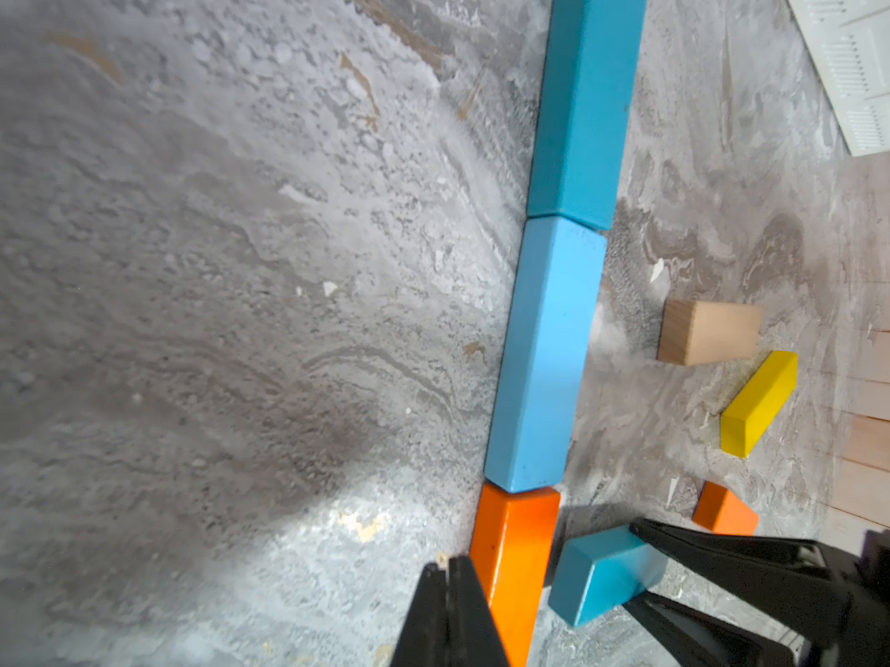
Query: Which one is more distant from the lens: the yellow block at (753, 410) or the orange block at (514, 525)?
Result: yellow block
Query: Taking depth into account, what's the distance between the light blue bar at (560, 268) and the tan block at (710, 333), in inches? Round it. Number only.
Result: 5
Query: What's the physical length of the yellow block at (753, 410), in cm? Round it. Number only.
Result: 9
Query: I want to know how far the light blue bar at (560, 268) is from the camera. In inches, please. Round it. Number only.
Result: 5
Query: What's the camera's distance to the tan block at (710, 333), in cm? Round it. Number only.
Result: 19
